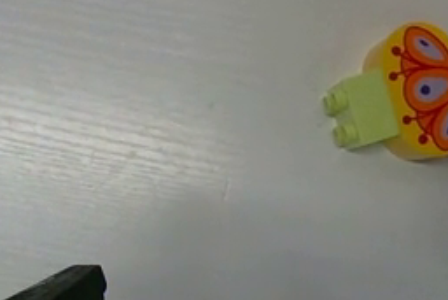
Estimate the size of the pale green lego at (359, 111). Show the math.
Actual size ≈ 3.0 cm
Edge pixels: (349, 78), (369, 142)
Size in the image = √((369 - 349)² + (142 - 78)²) = 67 px
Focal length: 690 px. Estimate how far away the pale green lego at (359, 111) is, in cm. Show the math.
Distance from the camera = focal length × actual size / size in the image = 690 × 3.0 / 67 = 30.9 cm
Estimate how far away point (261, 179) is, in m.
0.337
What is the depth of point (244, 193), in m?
0.335
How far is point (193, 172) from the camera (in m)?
0.330
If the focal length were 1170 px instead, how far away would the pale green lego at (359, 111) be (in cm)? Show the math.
Distance from the camera = focal length × actual size / size in the image = 1170 × 3.0 / 67 = 52.4 cm
